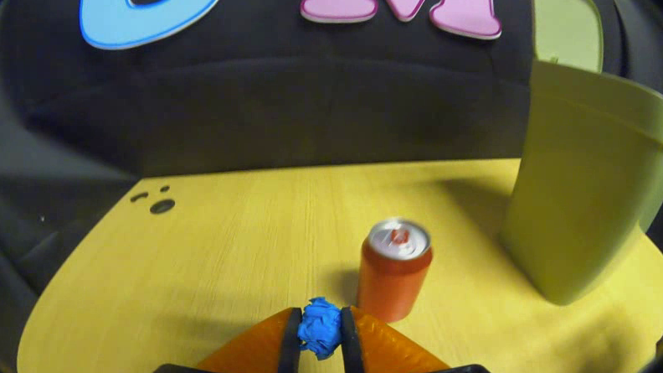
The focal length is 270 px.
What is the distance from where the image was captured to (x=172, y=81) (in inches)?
14.60

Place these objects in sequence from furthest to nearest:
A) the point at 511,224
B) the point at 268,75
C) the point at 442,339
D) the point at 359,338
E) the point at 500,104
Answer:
the point at 500,104
the point at 268,75
the point at 511,224
the point at 442,339
the point at 359,338

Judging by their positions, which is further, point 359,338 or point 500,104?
point 500,104

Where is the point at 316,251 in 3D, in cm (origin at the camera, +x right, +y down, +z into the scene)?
(-1.9, 9.9, 34.9)

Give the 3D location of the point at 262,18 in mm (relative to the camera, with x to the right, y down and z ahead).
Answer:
(-101, -292, 326)

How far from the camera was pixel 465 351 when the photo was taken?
0.656 feet

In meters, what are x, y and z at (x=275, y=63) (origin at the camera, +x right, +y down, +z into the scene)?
(-0.086, -0.225, 0.383)

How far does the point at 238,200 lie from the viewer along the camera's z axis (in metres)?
0.463

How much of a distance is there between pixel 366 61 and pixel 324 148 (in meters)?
0.201

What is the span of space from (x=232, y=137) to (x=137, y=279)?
324 mm

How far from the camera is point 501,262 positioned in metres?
0.308

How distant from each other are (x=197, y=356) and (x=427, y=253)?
10.02 inches

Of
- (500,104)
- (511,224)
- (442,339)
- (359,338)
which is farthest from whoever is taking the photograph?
(500,104)

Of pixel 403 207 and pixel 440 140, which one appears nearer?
pixel 403 207

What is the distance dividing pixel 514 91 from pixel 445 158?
0.763 feet

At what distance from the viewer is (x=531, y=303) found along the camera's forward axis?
0.236m

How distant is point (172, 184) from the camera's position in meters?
0.520

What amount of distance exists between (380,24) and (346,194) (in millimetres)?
337

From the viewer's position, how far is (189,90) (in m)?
0.388

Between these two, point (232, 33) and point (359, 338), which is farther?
point (232, 33)

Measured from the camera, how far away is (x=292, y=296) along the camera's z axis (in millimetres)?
281

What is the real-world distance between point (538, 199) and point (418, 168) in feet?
1.026

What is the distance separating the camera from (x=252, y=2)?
1.000 ft
